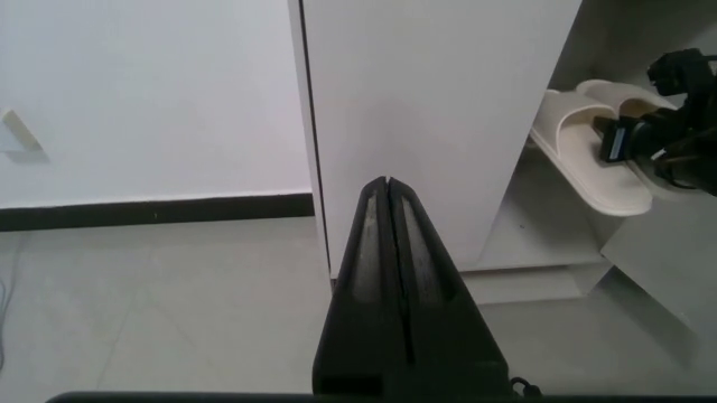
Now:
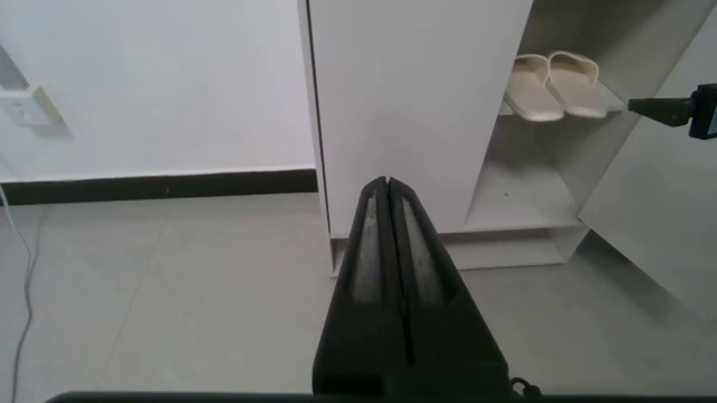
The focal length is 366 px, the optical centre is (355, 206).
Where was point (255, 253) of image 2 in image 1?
[249, 287]
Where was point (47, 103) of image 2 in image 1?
[20, 127]
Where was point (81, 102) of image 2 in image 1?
[57, 125]
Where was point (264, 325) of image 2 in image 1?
[258, 371]
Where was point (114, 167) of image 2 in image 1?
[97, 192]
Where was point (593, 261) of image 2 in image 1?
[613, 296]
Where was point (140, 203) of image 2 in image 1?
[126, 228]
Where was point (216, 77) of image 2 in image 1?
[205, 99]
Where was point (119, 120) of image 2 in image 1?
[100, 144]
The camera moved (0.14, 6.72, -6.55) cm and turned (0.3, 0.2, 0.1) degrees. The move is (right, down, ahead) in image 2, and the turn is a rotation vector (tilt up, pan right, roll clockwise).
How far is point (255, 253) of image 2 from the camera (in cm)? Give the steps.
Same point in image 1: (249, 287)
Lens distortion: small
Without the rotation = (249, 287) rotated by (-0.3, -0.2, -0.1) degrees = (248, 289)
Parallax in y = 289 - 253 = 36 px
Pixels from centre = 289 - 206 = 83 px
Depth = (focal length * move down - pixels from centre * move ahead) / parallax = (366 * 6.72 - 83 * (-6.55)) / 36 = (2459.52 - (-543.65)) / 36 = 3003.17 / 36 = 83.4 cm
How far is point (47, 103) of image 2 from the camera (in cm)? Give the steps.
Same point in image 1: (20, 127)
Lens distortion: small
Without the rotation = (20, 127) rotated by (-0.3, -0.2, -0.1) degrees = (18, 129)
Parallax in x = 18 - 47 = -29 px
Pixels from centre = 18 - 355 = -337 px
Depth = (focal length * move right - pixels from centre * move ahead) / parallax = (366 * 0.14 - (-337) * (-6.55)) / (-29) = (51.24 - 2207.35) / (-29) = -2156.11 / (-29) = 74.3 cm
